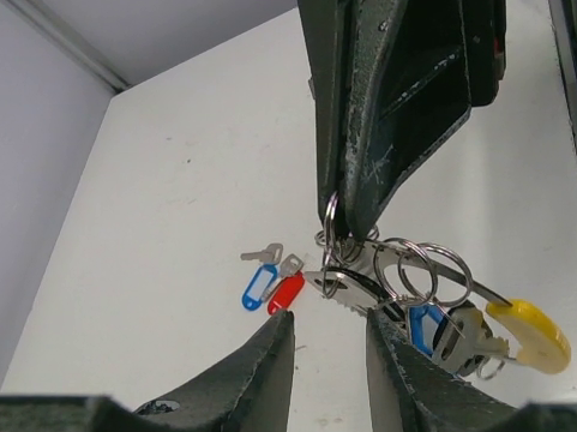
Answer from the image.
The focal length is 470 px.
Query: What side-to-side motion aligns the claw with the blue-tagged key at x=265, y=275?
Result: 66 mm left, roughly.
Query: What side-to-side motion aligns the claw with the red tag at x=292, y=285?
Result: 39 mm left, roughly.
Query: How far forward must the end effector still travel before its fingertips draw level with the blue-tagged key at x=265, y=275?
Result: I'd say 199 mm.
